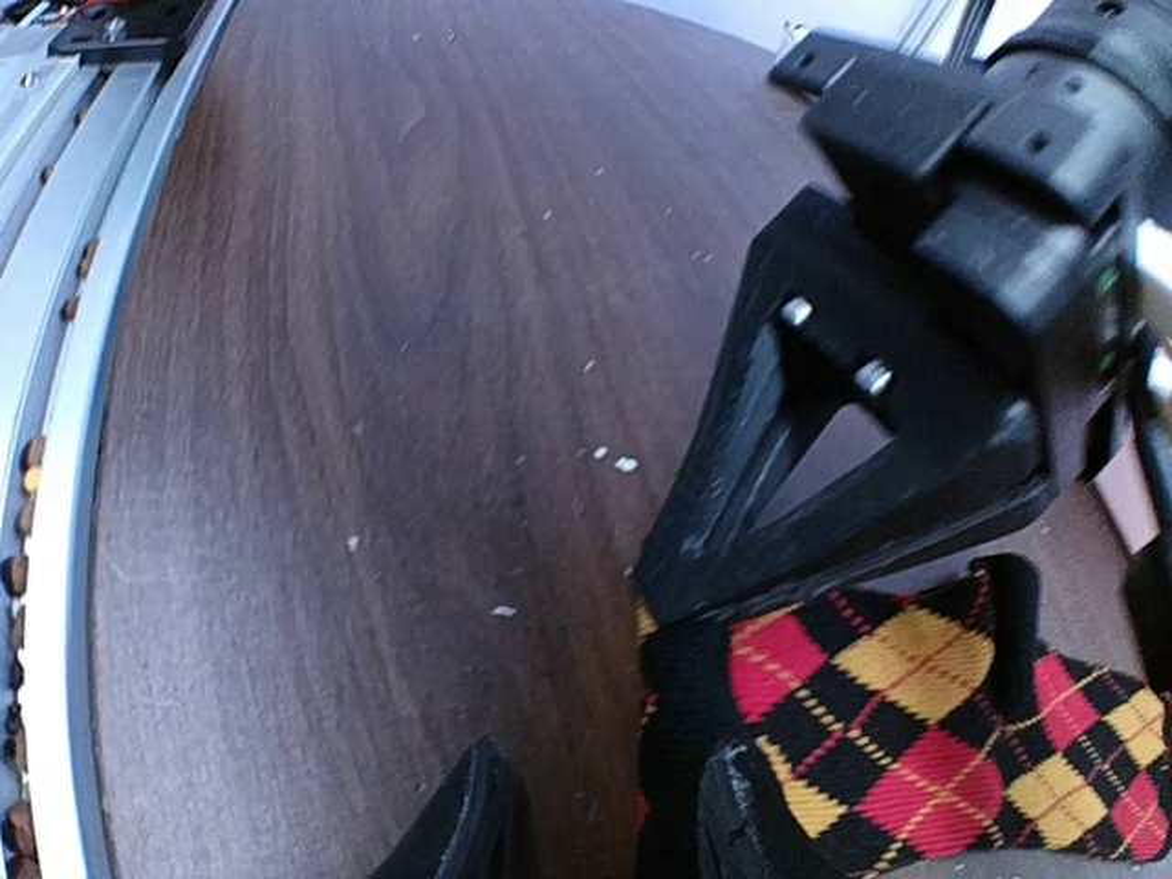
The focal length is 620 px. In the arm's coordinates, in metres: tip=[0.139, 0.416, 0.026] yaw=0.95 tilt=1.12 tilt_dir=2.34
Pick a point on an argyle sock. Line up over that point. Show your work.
Argyle sock: pixel (912, 727)
Where the gripper would land: (570, 781)
Offset right in the picture ≈ 0.088 m
Offset up in the picture ≈ 0.009 m
Picture right, in the arm's axes = (cos(yaw), sin(yaw)) = (cos(0.95), sin(0.95)) = (0.582, 0.813)
Picture up, in the arm's axes = (-sin(yaw), cos(yaw)) = (-0.813, 0.582)
Move = offset right × picture right + offset up × picture up = 0.088 × (0.582, 0.813) + 0.009 × (-0.813, 0.582) = (0.044, 0.077) m
Target = tip + move = (0.139, 0.416) + (0.044, 0.077) = (0.183, 0.493) m
Distance to move = √(0.044² + 0.077²) = 0.089 m
Lined up already (within 0.02 m)? 0.089 ≥ 0.02, so no
